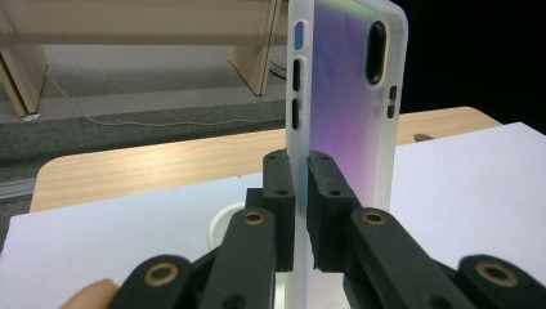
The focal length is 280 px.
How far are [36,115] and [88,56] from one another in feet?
2.10

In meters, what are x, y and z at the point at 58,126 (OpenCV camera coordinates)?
(-0.978, -0.126, 1.268)

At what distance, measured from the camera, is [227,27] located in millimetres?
1379

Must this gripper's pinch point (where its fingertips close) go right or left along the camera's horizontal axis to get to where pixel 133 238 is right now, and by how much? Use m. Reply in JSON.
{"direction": "left", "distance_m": 0.127}

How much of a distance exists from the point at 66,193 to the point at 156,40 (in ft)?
3.94

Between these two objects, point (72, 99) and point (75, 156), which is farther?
point (72, 99)

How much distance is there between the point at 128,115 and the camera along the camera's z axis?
1408mm

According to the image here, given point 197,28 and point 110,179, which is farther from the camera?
point 197,28

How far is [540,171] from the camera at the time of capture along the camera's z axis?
1.438ft

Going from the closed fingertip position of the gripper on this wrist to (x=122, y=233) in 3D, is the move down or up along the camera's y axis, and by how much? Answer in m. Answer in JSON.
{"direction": "down", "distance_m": 0.060}

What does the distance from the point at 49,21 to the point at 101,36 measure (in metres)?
0.17

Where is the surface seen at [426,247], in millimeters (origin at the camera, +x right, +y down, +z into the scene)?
(156, 95, 281)

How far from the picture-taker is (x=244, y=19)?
1.39 m

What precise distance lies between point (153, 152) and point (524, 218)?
1.537 feet

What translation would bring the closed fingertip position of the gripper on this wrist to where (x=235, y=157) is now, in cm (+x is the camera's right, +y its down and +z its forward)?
(-5.8, -0.3, 24.9)

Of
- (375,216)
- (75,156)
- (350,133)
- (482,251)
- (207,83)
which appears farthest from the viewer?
(207,83)

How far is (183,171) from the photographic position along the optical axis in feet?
1.08

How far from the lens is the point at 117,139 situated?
50.23 inches

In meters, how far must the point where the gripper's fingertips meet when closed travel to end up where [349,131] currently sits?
0.05

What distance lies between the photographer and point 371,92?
5.49 inches

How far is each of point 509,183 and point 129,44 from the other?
4.611 feet

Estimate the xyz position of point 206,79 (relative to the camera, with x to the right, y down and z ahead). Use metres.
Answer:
(-0.422, -0.483, 1.795)

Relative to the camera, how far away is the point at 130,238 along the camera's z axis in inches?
9.25

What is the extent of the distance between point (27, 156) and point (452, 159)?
1.45m

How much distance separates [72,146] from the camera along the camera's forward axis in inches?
47.32

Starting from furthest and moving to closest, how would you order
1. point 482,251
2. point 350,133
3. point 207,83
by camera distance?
point 207,83
point 482,251
point 350,133
